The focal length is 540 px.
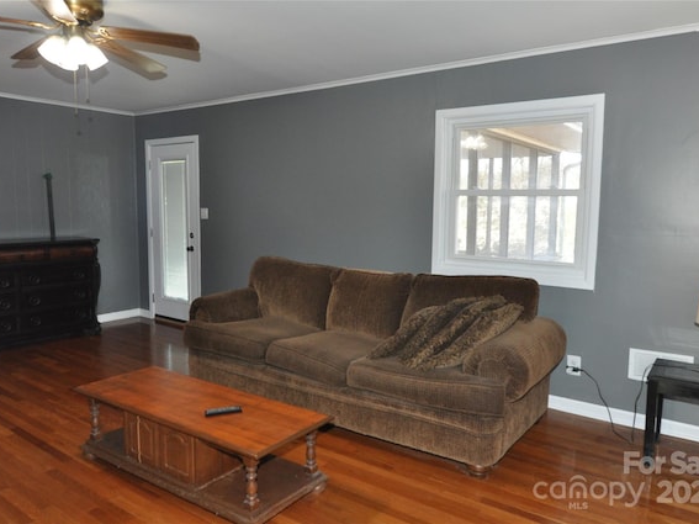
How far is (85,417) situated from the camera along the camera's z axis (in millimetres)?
3410

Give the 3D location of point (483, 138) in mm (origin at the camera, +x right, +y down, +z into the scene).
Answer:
(974, -893, 3894)

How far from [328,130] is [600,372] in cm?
285

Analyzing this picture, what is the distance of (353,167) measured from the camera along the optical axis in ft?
14.8

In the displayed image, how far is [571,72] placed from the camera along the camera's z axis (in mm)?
3428

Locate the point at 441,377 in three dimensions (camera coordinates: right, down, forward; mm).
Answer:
(469, 588, 2729)

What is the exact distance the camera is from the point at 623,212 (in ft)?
10.8

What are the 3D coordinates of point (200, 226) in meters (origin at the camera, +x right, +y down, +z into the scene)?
(-1.58, -0.38, 5.74)

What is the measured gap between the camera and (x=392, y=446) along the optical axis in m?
3.04

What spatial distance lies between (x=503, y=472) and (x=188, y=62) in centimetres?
341

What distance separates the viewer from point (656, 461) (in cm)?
290

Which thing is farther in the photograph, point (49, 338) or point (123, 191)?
point (123, 191)

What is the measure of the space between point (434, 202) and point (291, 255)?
5.11 feet

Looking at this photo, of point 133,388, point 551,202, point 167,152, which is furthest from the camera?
point 167,152

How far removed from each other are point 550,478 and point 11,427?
10.1 ft

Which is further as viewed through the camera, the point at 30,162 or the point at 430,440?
the point at 30,162

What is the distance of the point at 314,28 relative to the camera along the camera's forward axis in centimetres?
316

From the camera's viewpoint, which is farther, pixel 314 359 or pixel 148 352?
pixel 148 352

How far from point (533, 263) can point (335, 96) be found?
216 centimetres

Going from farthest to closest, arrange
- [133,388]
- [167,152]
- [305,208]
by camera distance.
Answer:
[167,152], [305,208], [133,388]

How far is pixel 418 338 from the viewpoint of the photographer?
3.00 meters

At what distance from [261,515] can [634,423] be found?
7.88ft

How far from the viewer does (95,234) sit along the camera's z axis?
19.6 feet
